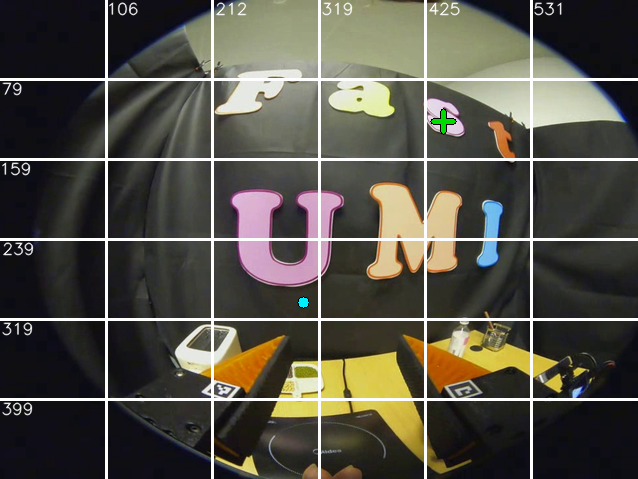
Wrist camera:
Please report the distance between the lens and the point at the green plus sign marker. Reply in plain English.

560 mm from the camera.

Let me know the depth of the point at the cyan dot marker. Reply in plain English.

Approximately 558 mm.

